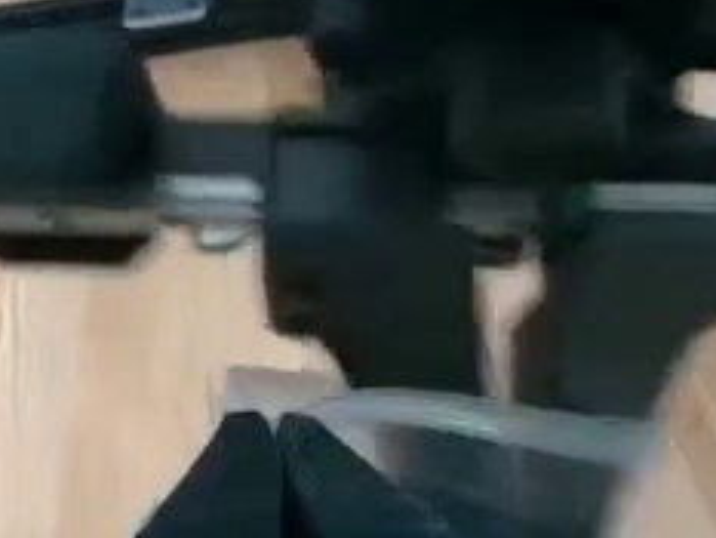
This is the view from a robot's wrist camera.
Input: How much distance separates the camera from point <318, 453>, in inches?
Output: Roughly 3.7 in
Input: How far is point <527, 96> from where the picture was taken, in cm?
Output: Roughly 14.0 cm
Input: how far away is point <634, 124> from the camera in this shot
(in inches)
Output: Roughly 5.8 in
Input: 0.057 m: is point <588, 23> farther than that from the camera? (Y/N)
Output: Y
